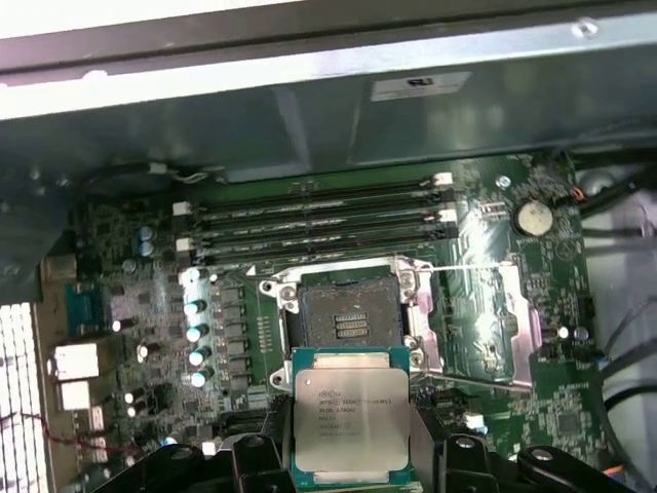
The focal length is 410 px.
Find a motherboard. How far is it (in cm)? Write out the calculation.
Location: (453, 262)
Edge pixels: (70, 337), (591, 309)
Size in pixels = √((591 − 70)² + (337 − 309)²) = 522 px
True size ≈ 30.3 cm
Distance = focal length × true size / size in pixels = 410 × 30.3 / 522 = 23.8 cm
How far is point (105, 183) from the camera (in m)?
0.202
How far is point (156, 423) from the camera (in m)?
0.243
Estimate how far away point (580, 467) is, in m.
0.100
